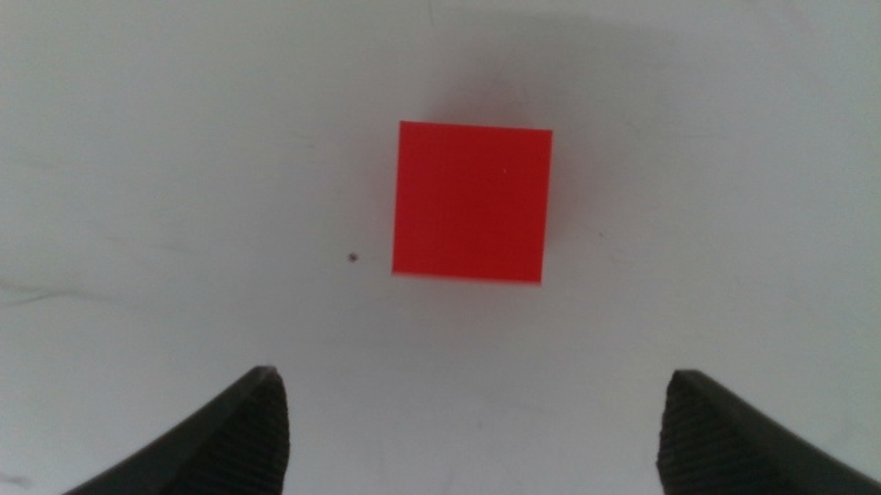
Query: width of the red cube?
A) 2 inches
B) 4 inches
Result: A) 2 inches
